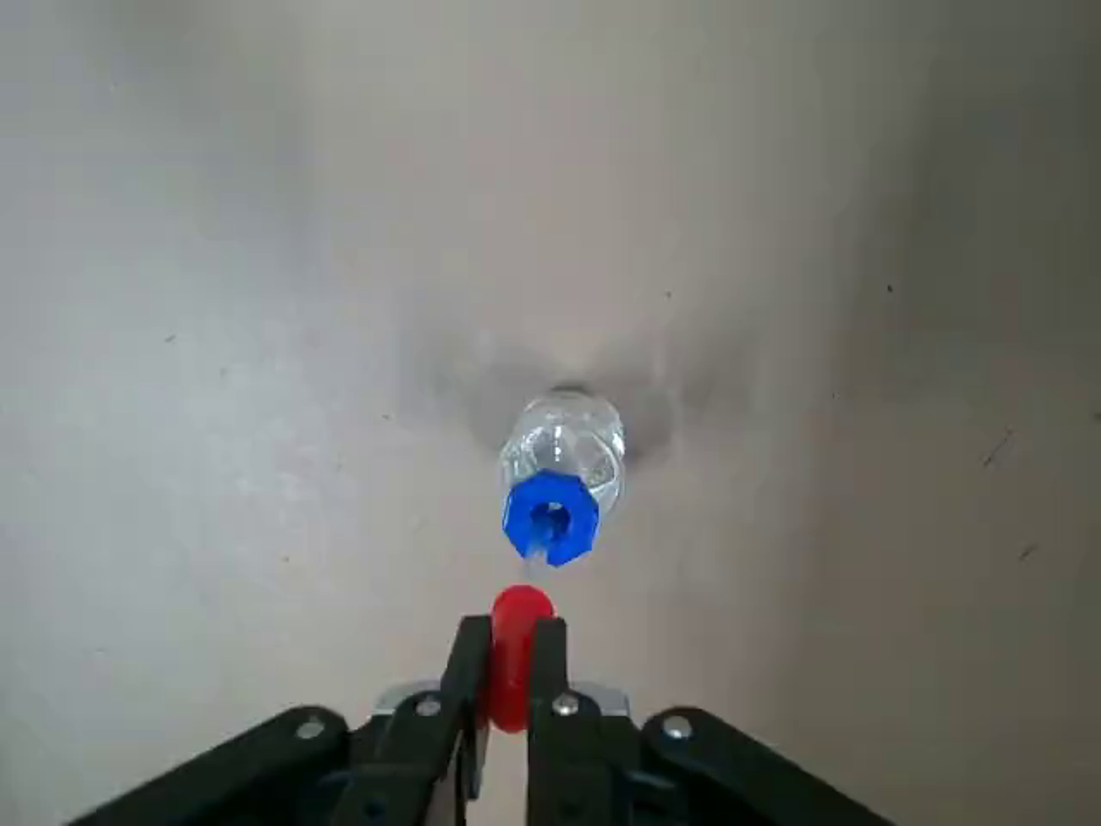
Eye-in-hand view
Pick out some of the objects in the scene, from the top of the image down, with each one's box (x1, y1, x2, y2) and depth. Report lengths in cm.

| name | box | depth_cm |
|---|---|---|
| clear bottle | [501, 389, 624, 566] | 25.9 |
| blue octagonal ring | [502, 470, 599, 566] | 25.3 |

